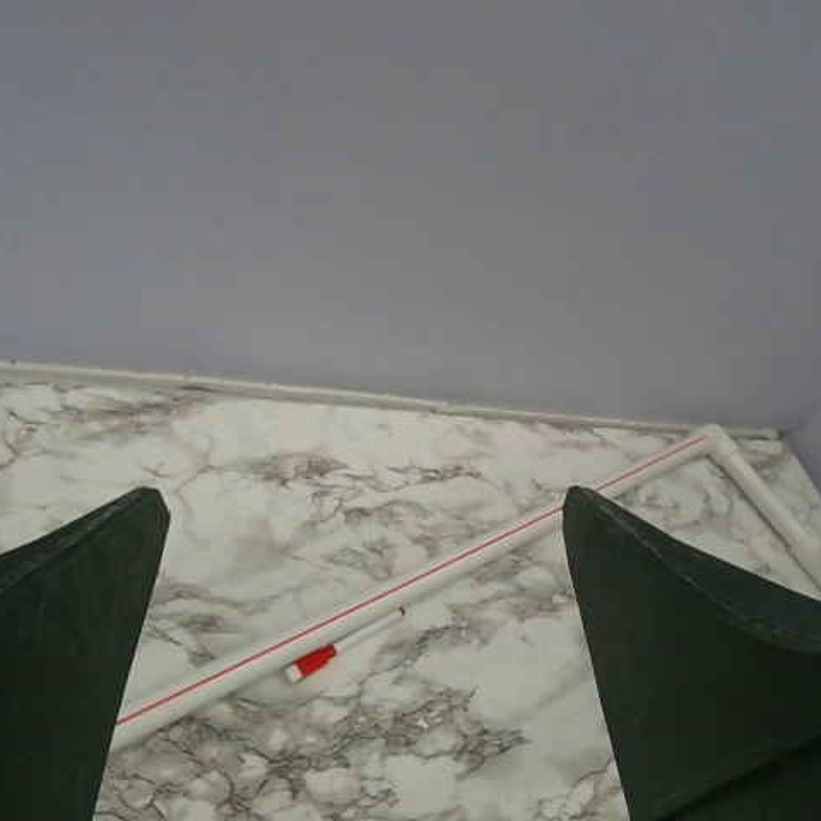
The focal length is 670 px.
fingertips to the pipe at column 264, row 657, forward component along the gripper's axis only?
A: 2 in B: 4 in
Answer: B
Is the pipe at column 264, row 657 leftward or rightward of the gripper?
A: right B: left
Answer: B
